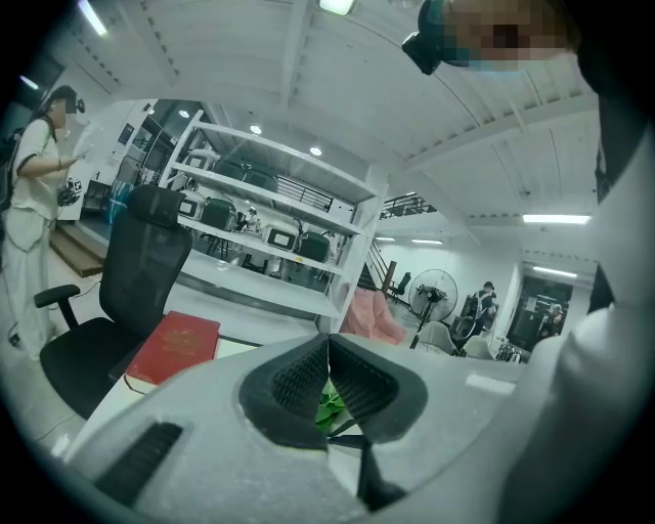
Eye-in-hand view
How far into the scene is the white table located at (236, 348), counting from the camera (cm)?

Around 40.1 cm.

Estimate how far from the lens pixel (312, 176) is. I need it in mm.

Depth: 1532 mm.

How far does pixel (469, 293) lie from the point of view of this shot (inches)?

129.1 in.

